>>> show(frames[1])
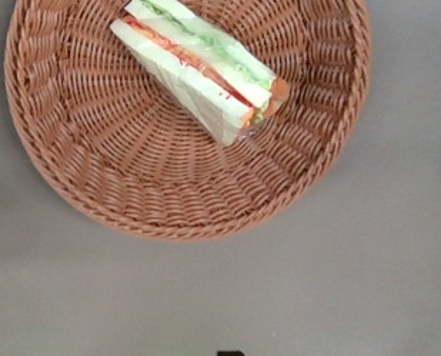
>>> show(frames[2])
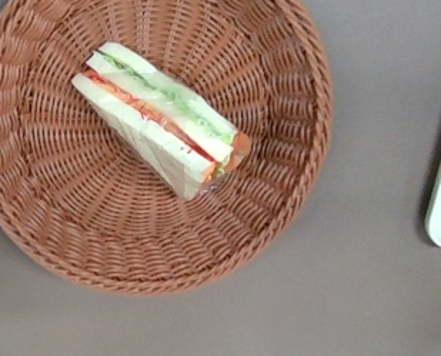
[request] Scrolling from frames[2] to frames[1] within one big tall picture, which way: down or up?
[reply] Down
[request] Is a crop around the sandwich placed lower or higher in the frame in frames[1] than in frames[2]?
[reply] Higher
